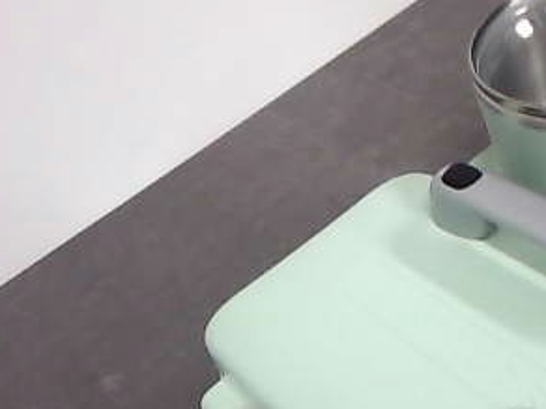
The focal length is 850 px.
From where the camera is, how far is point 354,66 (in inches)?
31.84

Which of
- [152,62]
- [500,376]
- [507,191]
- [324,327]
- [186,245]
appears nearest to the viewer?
[500,376]

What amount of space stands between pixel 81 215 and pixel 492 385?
0.489 meters

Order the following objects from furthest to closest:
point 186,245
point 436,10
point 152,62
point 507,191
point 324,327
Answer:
point 436,10 > point 152,62 > point 186,245 > point 324,327 > point 507,191

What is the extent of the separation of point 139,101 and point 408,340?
0.432 meters

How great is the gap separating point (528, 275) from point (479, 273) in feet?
0.082

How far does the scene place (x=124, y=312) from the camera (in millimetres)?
652

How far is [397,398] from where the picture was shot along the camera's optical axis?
37.0 centimetres

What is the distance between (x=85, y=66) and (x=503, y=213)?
44.1 centimetres

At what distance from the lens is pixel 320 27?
0.823 m

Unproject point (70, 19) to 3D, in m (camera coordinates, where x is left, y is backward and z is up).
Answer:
(0.158, -0.706, 0.146)

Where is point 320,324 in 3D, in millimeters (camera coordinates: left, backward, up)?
(-24, -428, -61)

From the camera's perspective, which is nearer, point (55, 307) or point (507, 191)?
point (507, 191)

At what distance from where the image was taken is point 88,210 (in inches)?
30.18

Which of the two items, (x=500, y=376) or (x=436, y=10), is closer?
(x=500, y=376)

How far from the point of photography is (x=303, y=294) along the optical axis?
0.452m

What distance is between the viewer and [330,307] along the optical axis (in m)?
0.435

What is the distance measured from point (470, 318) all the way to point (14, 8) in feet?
1.499

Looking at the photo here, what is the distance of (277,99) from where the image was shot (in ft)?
2.682

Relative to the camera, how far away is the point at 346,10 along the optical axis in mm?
832

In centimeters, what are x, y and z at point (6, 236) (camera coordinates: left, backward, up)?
(21.8, -73.8, -2.7)

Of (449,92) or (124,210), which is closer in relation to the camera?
(449,92)

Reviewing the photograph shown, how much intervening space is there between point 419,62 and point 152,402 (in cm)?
38.8
